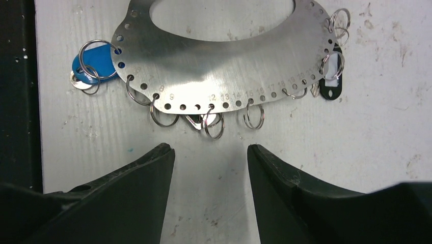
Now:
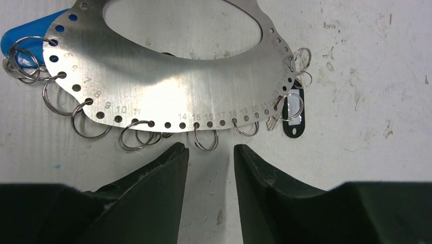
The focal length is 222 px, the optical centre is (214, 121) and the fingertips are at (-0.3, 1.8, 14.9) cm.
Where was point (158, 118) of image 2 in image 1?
[216, 101]
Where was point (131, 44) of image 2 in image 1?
[180, 39]
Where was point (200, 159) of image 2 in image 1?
[248, 138]
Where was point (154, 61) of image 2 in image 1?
[201, 50]
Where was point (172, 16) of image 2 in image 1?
[206, 1]
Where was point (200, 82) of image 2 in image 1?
[246, 60]
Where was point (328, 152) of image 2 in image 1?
[377, 113]
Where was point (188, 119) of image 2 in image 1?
[242, 96]
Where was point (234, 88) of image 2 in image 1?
[278, 60]
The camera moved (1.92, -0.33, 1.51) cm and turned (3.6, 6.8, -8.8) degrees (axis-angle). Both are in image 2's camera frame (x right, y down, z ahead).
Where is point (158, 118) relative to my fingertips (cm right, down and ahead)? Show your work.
In image 1: (216, 101)
Lens distortion: small
Corrected for the turn = (216, 101) rotated by (-3.6, -6.8, 8.8) degrees = (192, 113)
Parallax in x = 192 - 158 = 34 px
Pixels from centre = 192 - 214 = -22 px
Depth = (focal length * move right - pixels from centre * move ahead) / parallax = (222 * 1.92 - (-22) * 1.51) / 34 = (426.24 - (-33.22)) / 34 = 459.46 / 34 = 13.5 cm
Right of the camera = (x - centre x) * depth / focal length = (158 - 214) * 13.5 / 222 = -3.4 cm
Down from the camera = (y - centre y) * depth / focal length = (118 - 121) * 13.5 / 222 = -0.2 cm
From the fingertips = (right, down, depth) - fingertips = (-3.4, -0.2, 13.5) - (-0.3, 1.8, 14.9) = (-3.1, -2.0, -1.4) cm
Between the fingers? no
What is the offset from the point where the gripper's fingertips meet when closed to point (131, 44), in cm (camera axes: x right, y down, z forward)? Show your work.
In image 1: (180, 39)
Lens distortion: small
Corrected for the turn = (180, 39) rotated by (-3.6, -6.8, 8.8) degrees = (166, 47)
Parallax in x = 166 - 131 = 35 px
Pixels from centre = 166 - 214 = -48 px
Depth = (focal length * move right - pixels from centre * move ahead) / parallax = (222 * 1.92 - (-48) * 1.51) / 35 = (426.24 - (-72.48)) / 35 = 498.72 / 35 = 14.2 cm
Right of the camera = (x - centre x) * depth / focal length = (131 - 214) * 14.2 / 222 = -5.3 cm
Down from the camera = (y - centre y) * depth / focal length = (44 - 121) * 14.2 / 222 = -4.9 cm
From the fingertips = (right, down, depth) - fingertips = (-5.3, -4.9, 14.2) - (-0.3, 1.8, 14.9) = (-5.0, -6.7, -0.7) cm
Between the fingers? no
